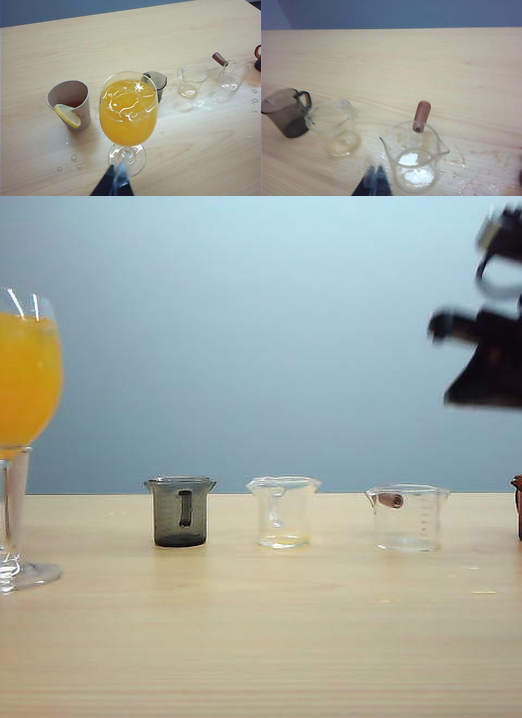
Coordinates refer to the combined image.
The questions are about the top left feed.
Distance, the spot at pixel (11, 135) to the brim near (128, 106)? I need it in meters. 0.313 m
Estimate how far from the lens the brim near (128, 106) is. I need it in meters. 0.214 m
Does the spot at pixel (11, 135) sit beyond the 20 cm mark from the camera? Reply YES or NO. YES
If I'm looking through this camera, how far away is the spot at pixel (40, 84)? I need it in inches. 18.8 in
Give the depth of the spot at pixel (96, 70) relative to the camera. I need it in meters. 0.514 m
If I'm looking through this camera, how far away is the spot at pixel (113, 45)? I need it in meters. 0.586 m
